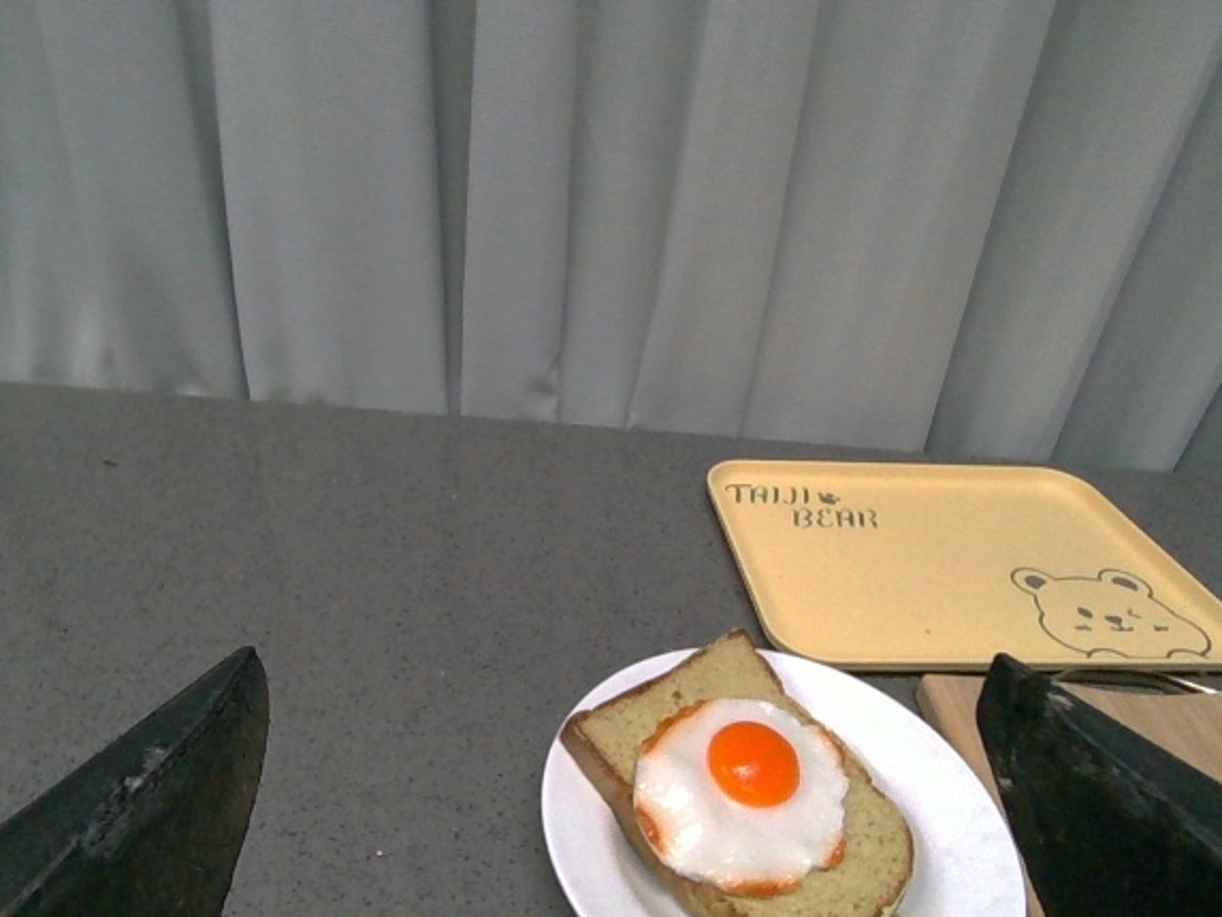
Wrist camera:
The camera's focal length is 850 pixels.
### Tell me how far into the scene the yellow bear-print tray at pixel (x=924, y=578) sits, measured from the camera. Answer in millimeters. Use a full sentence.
Along the camera's viewing axis, the yellow bear-print tray at pixel (x=924, y=578) is 579 millimeters out.

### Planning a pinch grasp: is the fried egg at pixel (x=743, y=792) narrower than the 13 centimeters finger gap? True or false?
True.

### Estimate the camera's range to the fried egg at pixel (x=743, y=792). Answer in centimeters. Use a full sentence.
The fried egg at pixel (x=743, y=792) has a depth from the camera of 33.7 centimeters.

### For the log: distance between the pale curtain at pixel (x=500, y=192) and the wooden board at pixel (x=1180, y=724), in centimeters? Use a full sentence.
The 3D distance between the pale curtain at pixel (x=500, y=192) and the wooden board at pixel (x=1180, y=724) comes to 53.9 centimeters.

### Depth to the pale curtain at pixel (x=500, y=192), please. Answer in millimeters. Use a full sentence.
In this image, the depth of the pale curtain at pixel (x=500, y=192) is roughly 619 millimeters.

